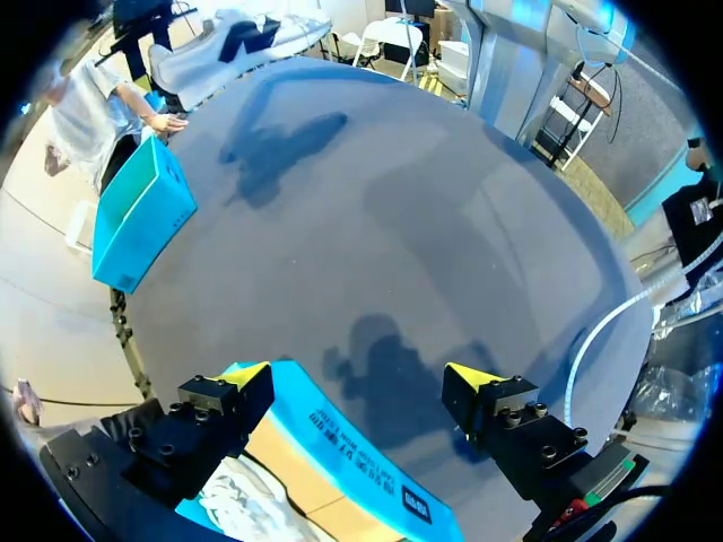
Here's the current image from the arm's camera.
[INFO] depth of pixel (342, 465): 17.6 centimetres
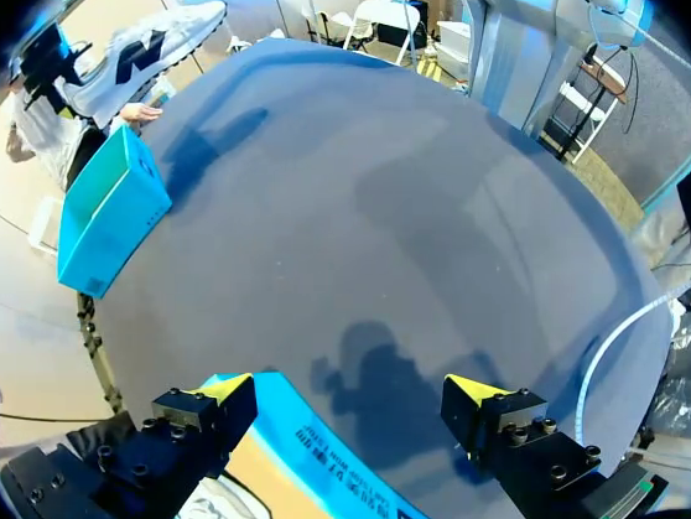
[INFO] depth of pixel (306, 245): 37.7 centimetres
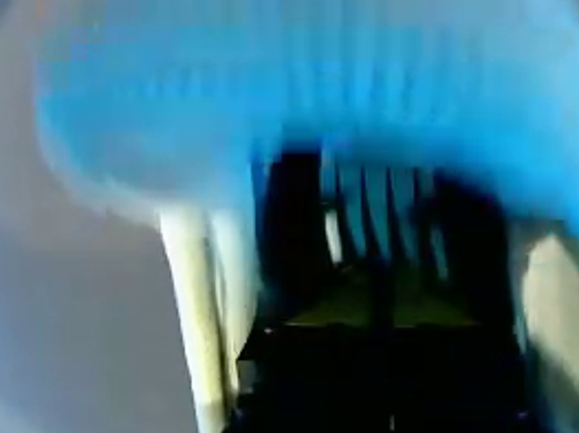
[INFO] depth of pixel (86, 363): 19.4 centimetres
